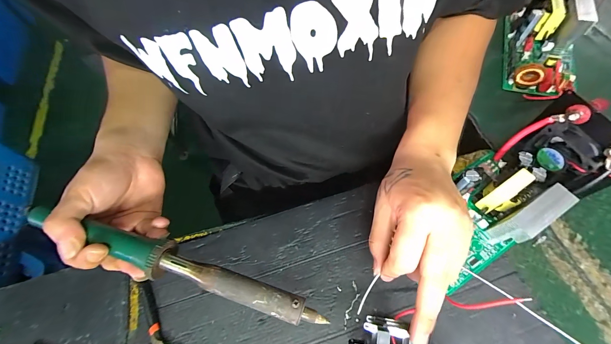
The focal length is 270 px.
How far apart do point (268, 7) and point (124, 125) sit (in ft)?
0.649

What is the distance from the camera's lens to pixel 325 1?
19.2 centimetres

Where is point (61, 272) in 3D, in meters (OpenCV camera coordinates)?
(-0.299, 0.123, 0.331)

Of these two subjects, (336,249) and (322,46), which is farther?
(336,249)

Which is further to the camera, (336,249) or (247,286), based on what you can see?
(336,249)

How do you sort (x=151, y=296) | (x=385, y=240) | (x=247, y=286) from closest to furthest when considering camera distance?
1. (x=247, y=286)
2. (x=385, y=240)
3. (x=151, y=296)

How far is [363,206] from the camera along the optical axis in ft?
1.097

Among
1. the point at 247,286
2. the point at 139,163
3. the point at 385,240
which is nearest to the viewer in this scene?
the point at 247,286

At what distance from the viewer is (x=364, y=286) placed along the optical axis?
29.5 centimetres

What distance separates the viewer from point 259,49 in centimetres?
21.7

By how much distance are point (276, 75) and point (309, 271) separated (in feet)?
0.698

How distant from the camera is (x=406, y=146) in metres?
0.277

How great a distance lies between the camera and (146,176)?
280 millimetres

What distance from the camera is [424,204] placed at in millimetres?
214

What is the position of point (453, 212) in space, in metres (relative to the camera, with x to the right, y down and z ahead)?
(0.119, 0.032, 0.217)

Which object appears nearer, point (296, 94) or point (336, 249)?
point (296, 94)

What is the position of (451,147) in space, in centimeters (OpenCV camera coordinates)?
(15.0, -2.5, 27.7)

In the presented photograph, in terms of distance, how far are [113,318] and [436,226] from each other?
355mm

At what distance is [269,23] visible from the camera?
200 mm

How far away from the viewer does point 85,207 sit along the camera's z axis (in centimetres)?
22.7

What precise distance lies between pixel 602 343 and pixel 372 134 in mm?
296

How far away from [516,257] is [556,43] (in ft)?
1.181

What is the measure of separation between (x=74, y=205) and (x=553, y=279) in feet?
1.521
